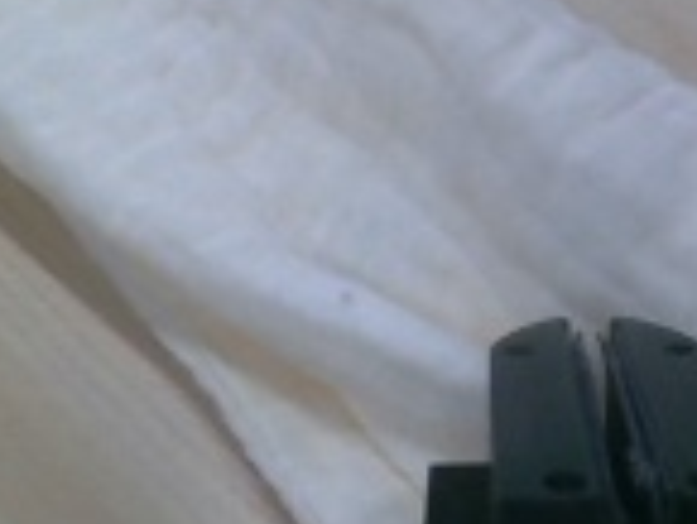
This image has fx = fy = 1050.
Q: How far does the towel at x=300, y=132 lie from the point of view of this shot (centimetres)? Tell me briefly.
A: About 13.8 cm.
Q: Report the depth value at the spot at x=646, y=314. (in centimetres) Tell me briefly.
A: Around 10.6 cm.
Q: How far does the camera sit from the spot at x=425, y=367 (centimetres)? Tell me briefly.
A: Approximately 10.2 cm.
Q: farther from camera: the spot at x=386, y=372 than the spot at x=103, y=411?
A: no
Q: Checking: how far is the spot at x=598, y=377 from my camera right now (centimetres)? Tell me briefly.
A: Approximately 9.5 cm.
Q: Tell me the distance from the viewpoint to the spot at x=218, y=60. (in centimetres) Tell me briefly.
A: About 15.2 cm from the camera.
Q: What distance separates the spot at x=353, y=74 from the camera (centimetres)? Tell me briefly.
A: Depth: 14.0 cm.
